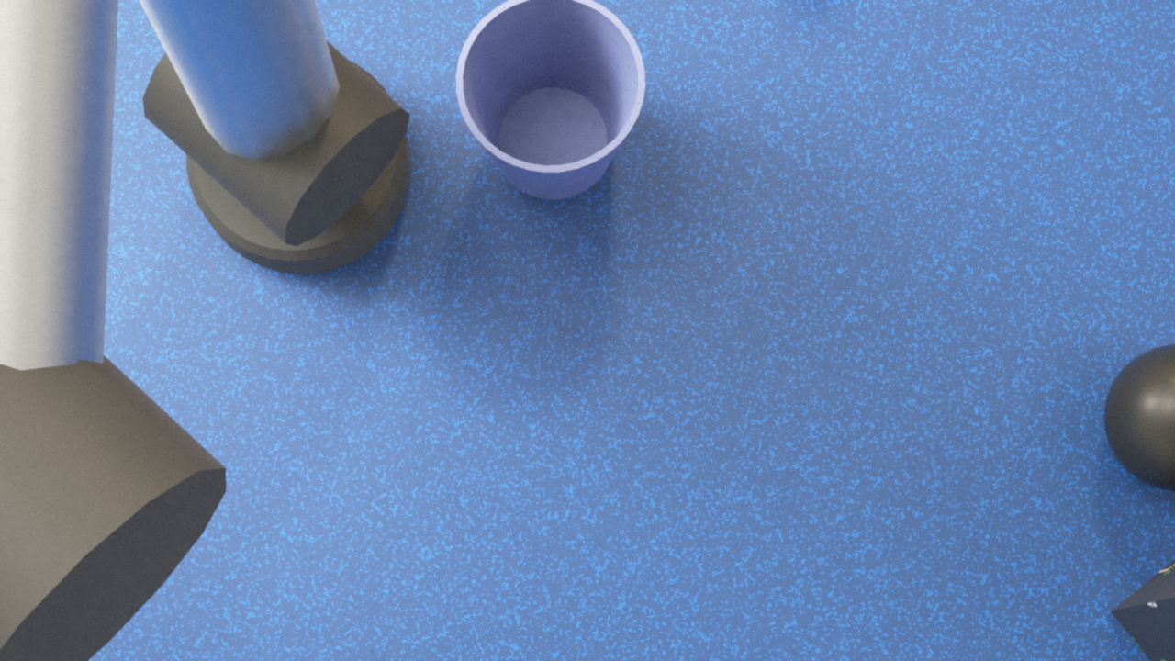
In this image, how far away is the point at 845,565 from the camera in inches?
36.05

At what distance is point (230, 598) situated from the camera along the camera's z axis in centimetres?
91.2

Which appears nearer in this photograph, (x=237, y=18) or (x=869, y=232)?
(x=237, y=18)

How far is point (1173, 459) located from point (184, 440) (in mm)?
563

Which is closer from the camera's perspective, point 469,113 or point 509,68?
point 469,113

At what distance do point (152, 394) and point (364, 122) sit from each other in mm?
191

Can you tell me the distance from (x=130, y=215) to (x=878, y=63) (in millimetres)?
366

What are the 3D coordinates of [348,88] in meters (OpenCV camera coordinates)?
(-0.100, -0.101, 0.833)

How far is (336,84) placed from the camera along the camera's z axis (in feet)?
2.699

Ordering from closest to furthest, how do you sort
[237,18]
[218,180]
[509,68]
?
[237,18], [218,180], [509,68]

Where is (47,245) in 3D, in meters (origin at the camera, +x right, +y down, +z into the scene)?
(-0.111, -0.017, 0.407)

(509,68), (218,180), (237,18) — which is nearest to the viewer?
(237,18)

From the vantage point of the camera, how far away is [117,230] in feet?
3.100

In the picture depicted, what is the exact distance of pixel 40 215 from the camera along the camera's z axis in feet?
1.329

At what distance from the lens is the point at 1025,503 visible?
0.922m

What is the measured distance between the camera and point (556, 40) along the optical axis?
0.910 metres

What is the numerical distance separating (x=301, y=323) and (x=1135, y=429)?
0.384 metres

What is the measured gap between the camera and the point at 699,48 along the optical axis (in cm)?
96.4

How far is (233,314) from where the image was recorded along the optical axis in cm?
93.7

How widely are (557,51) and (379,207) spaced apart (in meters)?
0.109

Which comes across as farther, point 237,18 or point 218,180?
point 218,180

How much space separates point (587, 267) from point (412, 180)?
3.69 inches

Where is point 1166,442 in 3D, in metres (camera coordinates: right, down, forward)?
(0.253, 0.049, 0.867)
